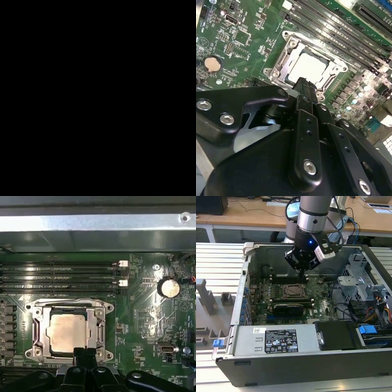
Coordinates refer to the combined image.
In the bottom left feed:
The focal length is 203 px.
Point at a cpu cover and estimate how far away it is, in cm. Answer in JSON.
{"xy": [38, 330], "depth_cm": 23.2}
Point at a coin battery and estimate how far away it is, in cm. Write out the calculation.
Position in the image: (168, 287)
Edge pixels: (157, 288), (180, 288)
Apparent size = 180 - 157 = 23 px
Real size ≈ 2.4 cm
Depth = focal length * real size / apparent size = 203 * 2.4 / 23 = 21.2 cm
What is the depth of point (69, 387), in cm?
9.4
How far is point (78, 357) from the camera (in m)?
0.14
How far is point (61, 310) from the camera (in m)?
0.23
